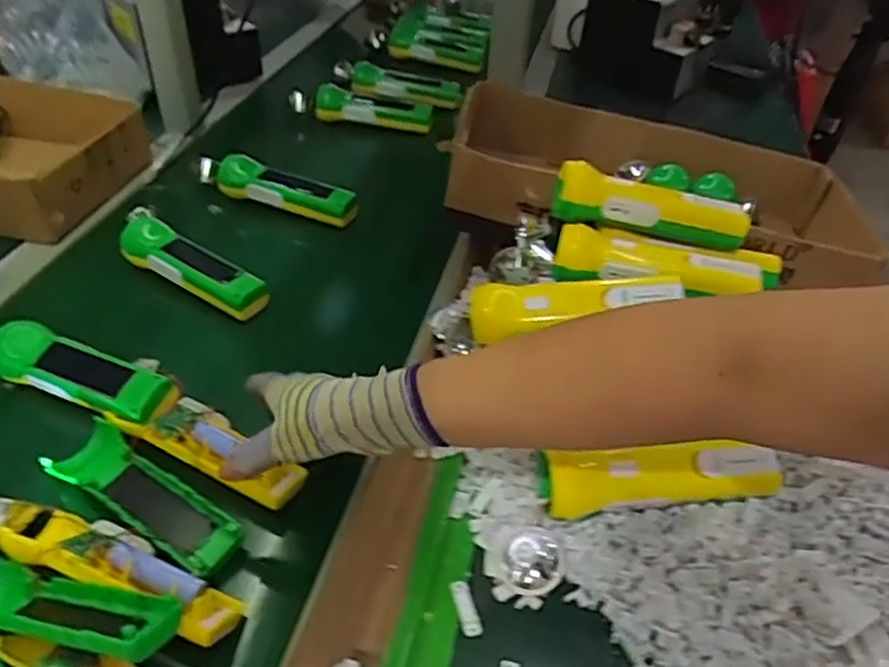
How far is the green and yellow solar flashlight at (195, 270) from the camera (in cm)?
71.3
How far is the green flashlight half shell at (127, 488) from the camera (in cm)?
50.3
